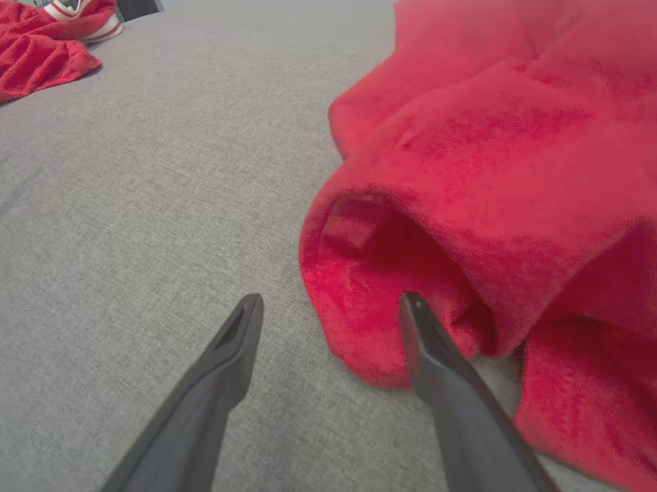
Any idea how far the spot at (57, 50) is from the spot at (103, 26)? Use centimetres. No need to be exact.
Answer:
Roughly 11 centimetres.
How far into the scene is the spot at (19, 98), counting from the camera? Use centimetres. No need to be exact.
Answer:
Depth: 31 centimetres.
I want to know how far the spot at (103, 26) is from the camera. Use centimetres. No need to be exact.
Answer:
Around 39 centimetres.
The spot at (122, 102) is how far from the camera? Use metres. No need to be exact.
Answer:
I'd say 0.26 metres.
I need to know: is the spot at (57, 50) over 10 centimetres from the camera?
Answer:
Yes
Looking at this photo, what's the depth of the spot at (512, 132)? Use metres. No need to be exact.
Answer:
The depth is 0.08 metres.
